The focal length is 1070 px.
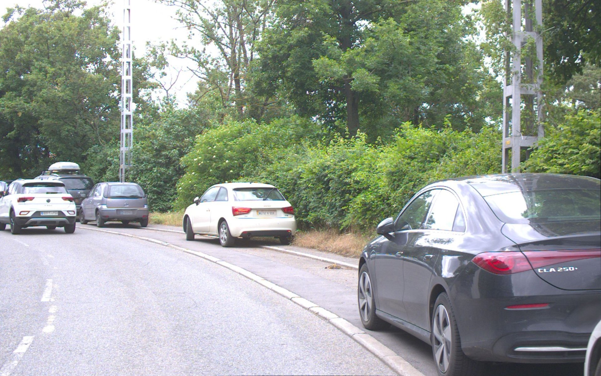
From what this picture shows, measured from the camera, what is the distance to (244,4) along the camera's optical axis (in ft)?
146

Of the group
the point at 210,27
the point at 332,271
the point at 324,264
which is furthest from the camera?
the point at 210,27

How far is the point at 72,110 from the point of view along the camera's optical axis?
41.5 m

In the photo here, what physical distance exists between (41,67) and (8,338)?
3393cm

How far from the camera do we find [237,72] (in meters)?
46.1

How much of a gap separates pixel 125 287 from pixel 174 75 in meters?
32.7

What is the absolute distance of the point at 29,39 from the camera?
145 ft

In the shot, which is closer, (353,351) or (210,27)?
(353,351)

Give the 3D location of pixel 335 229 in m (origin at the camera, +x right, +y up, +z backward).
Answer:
(0.81, -0.99, -23.42)

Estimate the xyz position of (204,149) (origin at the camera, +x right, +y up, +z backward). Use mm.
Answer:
(-3116, 1147, -35612)

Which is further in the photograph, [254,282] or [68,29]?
[68,29]

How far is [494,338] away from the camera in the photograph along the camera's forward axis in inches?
266

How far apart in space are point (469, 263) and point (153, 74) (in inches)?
1601

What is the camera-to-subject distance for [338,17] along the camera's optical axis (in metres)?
29.5

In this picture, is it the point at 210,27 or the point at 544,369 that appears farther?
the point at 210,27

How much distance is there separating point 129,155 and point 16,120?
10117 millimetres

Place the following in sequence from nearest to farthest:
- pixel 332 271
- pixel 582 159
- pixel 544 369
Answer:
pixel 544 369, pixel 582 159, pixel 332 271

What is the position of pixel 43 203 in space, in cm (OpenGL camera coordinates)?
(-700, -54, -2948)

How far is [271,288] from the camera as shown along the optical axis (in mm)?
15154

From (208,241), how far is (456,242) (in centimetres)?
1874

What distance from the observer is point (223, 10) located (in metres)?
45.1

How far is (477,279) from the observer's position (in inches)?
282

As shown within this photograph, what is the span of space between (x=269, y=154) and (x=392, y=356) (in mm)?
25403
